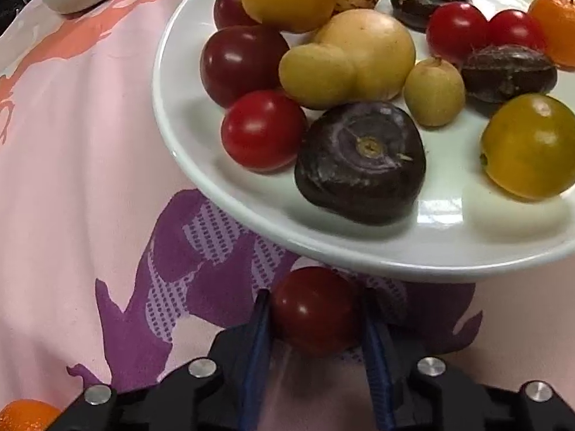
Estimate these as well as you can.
Question: How wide is the tomato at x=262, y=128 where the fingers would close on it in cm? Round it.
Answer: 3

Question: Depth to the plate, please. I need it in cm. Round it.
Answer: 12

